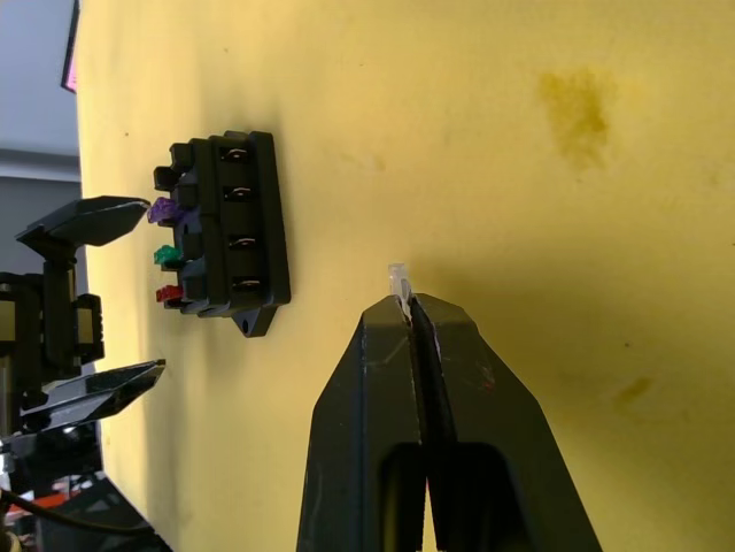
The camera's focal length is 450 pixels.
[request] Is the spot at pixel (536, 125) nearer the camera than the spot at pixel (184, 159) is?
[reply] yes
[request] Depth of the small pale fuse at pixel (399, 276) from the viewer? Tell me briefly.
[reply] It's about 0.109 meters away.
[request] Looking at this photo, is the spot at pixel (89, 342) farther from the camera than the spot at pixel (349, 84)?
[reply] yes
